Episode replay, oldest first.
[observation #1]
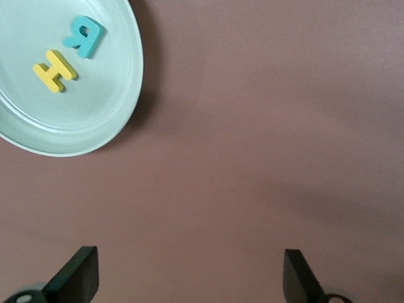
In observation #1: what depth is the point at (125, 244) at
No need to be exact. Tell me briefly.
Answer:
Close to 39 cm.
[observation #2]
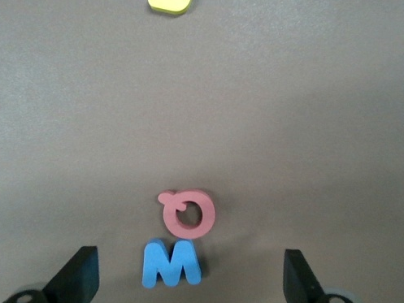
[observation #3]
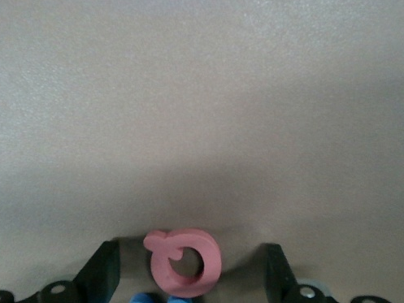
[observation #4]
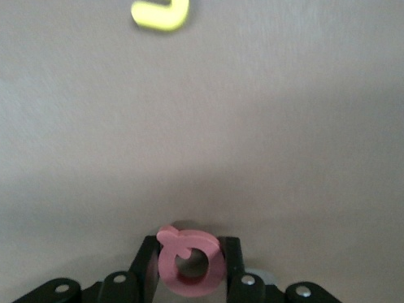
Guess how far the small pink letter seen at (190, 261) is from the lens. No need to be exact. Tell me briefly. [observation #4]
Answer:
16 cm or so.
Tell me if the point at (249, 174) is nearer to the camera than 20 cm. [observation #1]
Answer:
No.
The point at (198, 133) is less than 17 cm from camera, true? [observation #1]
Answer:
No.
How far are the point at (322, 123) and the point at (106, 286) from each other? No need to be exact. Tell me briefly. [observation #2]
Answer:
Looks like 18 cm.
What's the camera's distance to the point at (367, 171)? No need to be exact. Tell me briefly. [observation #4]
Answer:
About 16 cm from the camera.
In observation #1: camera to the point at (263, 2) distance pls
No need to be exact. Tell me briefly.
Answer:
Around 26 cm.
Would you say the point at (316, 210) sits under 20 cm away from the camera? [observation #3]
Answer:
Yes.
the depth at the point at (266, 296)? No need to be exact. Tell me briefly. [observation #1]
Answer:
Around 38 cm.
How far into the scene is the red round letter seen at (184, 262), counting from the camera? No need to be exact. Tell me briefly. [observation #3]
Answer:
15 cm.
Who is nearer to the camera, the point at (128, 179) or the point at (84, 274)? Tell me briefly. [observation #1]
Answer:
The point at (84, 274), I think.
